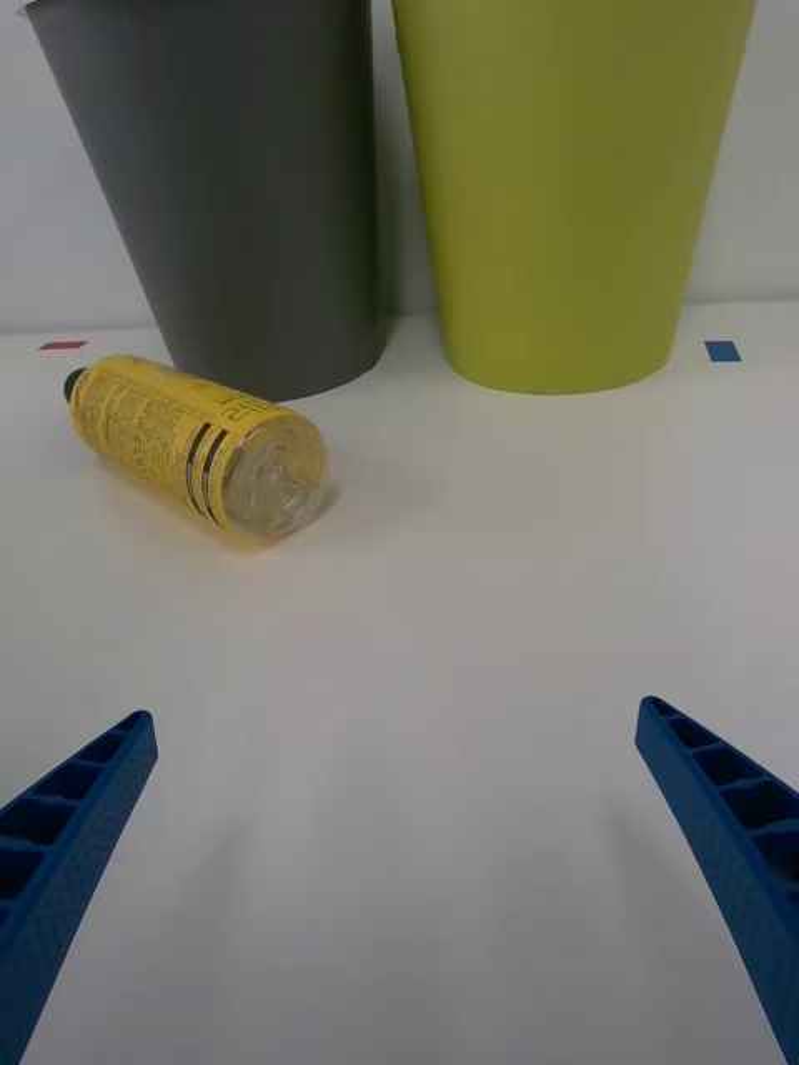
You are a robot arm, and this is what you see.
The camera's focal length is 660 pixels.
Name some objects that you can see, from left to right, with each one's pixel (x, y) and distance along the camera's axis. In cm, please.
- dark gray bin: [230, 143], 34.8 cm
- yellow bottle: [247, 465], 28.4 cm
- lime green bin: [568, 150], 32.7 cm

